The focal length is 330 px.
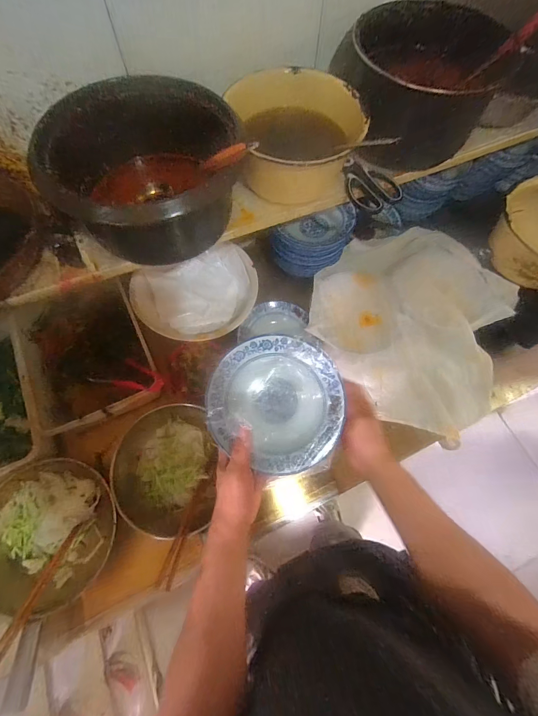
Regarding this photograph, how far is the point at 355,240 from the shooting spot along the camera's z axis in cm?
79.2

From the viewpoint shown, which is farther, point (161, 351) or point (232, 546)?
point (161, 351)

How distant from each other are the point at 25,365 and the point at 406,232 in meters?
0.86

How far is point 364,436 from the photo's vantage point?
44.6 cm

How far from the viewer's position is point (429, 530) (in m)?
0.40

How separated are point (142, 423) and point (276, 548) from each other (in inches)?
36.78

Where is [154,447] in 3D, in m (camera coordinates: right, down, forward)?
(-0.212, 0.165, 0.615)

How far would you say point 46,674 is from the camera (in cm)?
67.7

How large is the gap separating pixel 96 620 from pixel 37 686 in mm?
253

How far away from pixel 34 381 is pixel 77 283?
0.826 feet

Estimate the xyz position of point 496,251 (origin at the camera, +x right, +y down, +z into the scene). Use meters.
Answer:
(0.491, -0.231, 0.714)

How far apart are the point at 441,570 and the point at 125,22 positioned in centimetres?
76.7

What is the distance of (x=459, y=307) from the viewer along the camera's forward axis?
0.69m

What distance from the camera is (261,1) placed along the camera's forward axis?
0.47 metres

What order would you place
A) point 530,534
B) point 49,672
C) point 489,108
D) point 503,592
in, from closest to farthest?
point 503,592 < point 489,108 < point 49,672 < point 530,534

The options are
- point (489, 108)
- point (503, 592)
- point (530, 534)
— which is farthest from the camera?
point (530, 534)

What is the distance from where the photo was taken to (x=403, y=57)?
51.5cm

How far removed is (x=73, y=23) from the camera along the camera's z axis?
391mm

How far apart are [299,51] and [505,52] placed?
299 millimetres

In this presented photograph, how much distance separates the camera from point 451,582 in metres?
0.37

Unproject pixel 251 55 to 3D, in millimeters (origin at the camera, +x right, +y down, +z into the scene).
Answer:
(-27, -472, 505)

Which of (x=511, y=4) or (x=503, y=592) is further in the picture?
(x=511, y=4)

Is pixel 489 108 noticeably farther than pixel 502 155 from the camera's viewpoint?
No
